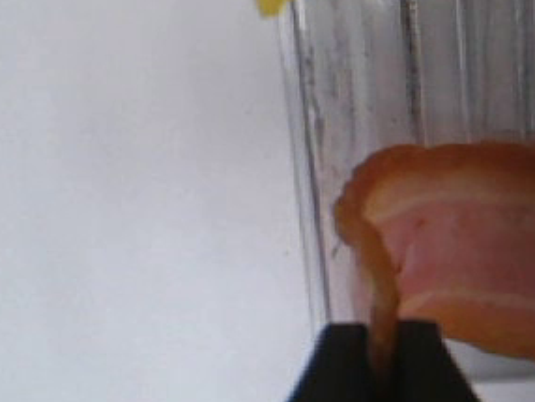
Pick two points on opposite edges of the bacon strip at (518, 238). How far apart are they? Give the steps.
Real span ≈ 4.3 cm
Edges: (518, 146), (518, 356)
Apparent span = 356 - 146 = 210 px
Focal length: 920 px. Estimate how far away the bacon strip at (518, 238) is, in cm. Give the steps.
Depth = focal length * real span / apparent span = 920 * 4.3 / 210 = 18.8 cm
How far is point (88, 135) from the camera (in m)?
0.184
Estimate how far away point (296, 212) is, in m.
0.186
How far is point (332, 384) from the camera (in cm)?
9.9
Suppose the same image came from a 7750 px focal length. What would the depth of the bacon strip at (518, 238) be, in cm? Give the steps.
Depth = focal length * real span / apparent span = 7750 * 4.3 / 210 = 158.7 cm
